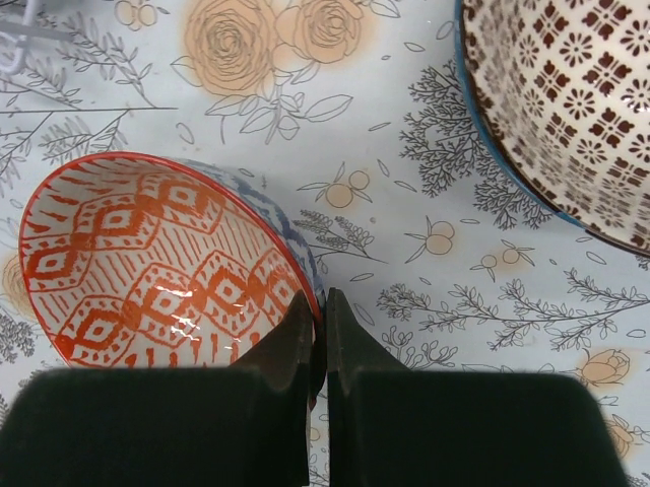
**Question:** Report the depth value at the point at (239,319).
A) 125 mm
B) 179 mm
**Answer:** B

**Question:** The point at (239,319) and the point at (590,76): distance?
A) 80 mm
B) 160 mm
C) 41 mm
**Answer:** B

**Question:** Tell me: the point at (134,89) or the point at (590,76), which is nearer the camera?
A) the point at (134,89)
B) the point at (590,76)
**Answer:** B

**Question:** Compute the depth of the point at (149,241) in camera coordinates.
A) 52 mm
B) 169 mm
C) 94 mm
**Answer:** B

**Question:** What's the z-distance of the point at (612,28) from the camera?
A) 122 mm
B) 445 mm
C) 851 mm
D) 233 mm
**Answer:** A

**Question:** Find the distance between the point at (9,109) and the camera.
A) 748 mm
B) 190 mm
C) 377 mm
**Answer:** B

